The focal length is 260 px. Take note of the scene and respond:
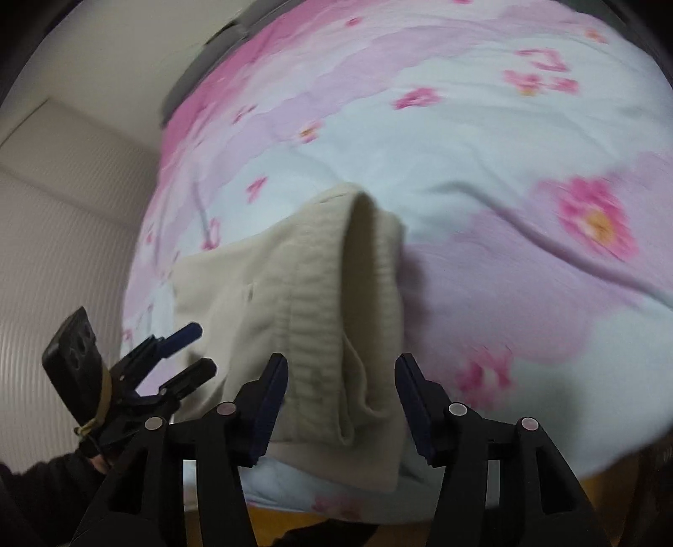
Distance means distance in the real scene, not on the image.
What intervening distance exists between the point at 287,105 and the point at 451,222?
0.403 meters

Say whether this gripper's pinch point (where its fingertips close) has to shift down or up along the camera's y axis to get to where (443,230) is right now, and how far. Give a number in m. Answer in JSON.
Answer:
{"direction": "up", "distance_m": 0.078}

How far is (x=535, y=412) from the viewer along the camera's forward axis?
0.107m

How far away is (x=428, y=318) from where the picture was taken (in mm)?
168

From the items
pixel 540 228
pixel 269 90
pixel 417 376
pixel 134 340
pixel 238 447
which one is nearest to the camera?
pixel 238 447

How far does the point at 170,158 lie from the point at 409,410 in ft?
5.194

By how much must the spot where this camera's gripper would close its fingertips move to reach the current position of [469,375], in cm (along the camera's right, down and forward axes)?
(8.2, 1.9, 1.3)

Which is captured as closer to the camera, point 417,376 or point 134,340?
point 417,376

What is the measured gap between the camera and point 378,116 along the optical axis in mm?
274

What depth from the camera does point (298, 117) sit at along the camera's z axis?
36.9cm

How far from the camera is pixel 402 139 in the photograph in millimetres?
240

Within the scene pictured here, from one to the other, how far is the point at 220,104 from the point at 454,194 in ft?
3.465

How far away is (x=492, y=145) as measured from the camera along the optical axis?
0.175 m

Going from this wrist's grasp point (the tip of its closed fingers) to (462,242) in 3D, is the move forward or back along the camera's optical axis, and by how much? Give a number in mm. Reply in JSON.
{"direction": "forward", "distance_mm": 36}

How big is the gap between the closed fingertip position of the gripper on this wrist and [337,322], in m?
0.019

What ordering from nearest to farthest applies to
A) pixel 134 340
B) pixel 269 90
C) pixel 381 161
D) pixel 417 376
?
pixel 417 376
pixel 381 161
pixel 269 90
pixel 134 340

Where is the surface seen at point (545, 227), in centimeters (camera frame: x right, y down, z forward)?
(13.9, -4.0, 12.9)

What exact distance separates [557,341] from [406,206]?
0.511 feet

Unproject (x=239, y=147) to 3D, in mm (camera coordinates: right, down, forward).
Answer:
(-197, -279, 436)

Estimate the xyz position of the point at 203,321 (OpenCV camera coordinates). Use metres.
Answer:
(-0.145, 0.037, 0.251)

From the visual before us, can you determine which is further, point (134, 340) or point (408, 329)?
point (134, 340)

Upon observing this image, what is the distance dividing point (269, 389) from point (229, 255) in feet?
0.597

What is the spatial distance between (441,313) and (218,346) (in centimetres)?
19.8

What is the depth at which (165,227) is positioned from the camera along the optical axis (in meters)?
0.643

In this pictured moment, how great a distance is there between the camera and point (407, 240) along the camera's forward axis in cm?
19.2

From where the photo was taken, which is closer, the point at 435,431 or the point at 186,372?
the point at 435,431

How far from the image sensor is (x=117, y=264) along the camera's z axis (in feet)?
4.101
